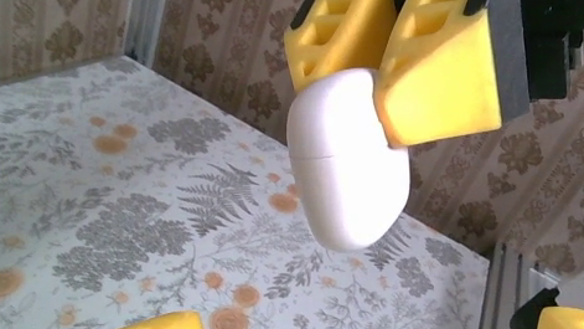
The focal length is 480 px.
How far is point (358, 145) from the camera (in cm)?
11.6
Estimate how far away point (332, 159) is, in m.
0.113
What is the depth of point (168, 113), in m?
0.743
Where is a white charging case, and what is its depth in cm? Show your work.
Location: (351, 175)
Opposite edges: (321, 79), (375, 240)
Apparent span = √((375 − 321)² + (240 − 79)²) = 170 px
Actual span ≈ 4.3 cm
Depth = focal length × actual span / apparent span = 480 × 4.3 / 170 = 12.1 cm
